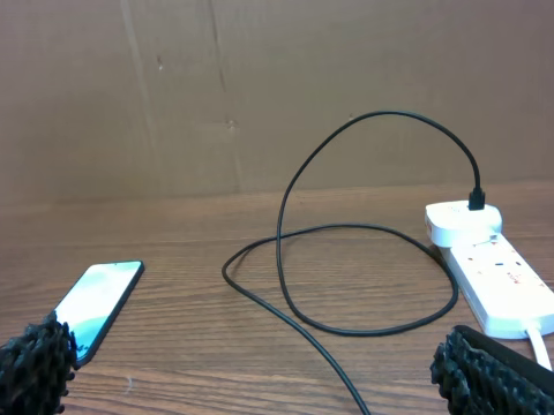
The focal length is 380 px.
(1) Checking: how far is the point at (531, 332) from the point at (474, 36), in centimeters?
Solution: approximately 39.9 cm
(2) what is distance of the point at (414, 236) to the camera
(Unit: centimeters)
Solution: approximately 46.2 cm
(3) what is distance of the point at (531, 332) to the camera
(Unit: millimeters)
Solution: approximately 298 mm
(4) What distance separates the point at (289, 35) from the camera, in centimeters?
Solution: approximately 54.1 cm
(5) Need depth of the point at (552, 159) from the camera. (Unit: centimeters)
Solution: approximately 56.5 cm
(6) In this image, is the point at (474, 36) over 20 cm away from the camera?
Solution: yes
